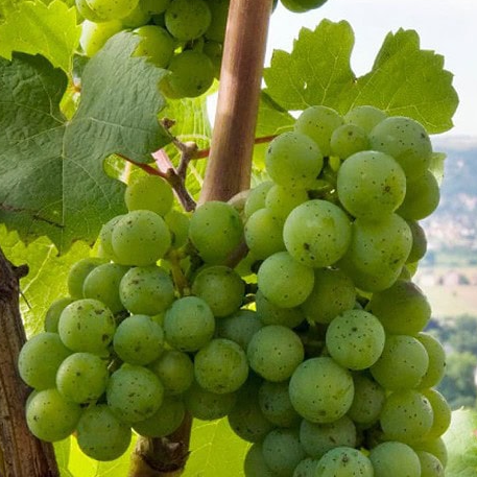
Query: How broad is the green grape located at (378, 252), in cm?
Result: 1.7 cm, roughly.
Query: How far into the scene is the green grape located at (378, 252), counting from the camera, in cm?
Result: About 31.8 cm from the camera.
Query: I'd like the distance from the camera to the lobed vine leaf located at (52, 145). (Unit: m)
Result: Roughly 0.360 m from the viewpoint.
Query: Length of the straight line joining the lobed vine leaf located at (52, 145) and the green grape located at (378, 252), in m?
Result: About 0.089 m.
